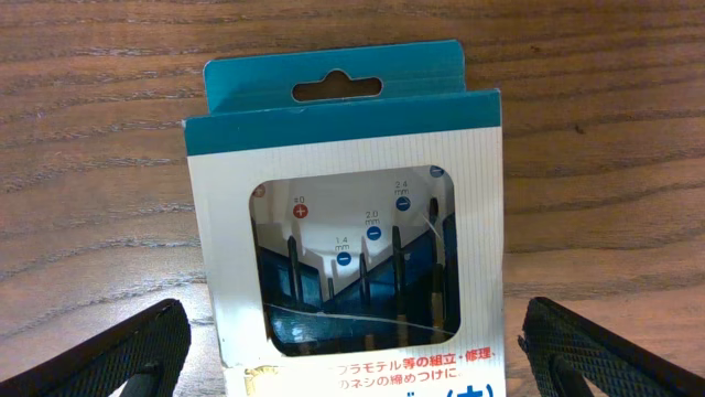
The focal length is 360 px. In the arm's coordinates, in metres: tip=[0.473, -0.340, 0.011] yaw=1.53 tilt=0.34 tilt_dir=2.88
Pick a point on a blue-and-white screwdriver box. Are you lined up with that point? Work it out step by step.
Blue-and-white screwdriver box: pixel (346, 185)
Spot straight below the gripper: (348, 328)
Error right in the image ≈ -0.001 m
Error up in the image ≈ 0.038 m
Image right, in the arm's axes = (cos(yaw), sin(yaw)) = (cos(1.53), sin(1.53)) = (0.041, 0.999)
Image up, in the arm's axes = (-sin(yaw), cos(yaw)) = (-0.999, 0.041)
Move = error right × image right + error up × image up = -0.001 × (0.041, 0.999) + 0.038 × (-0.999, 0.041) = (-0.038, 0.001) m
Goal = tip + move = (0.473, -0.340) + (-0.038, 0.001) = (0.435, -0.339) m
Length of the move = √((-0.038)² + 0.001²) = 0.038 m
Lined up (within 0.02 m)? 0.038 ≥ 0.02, so no
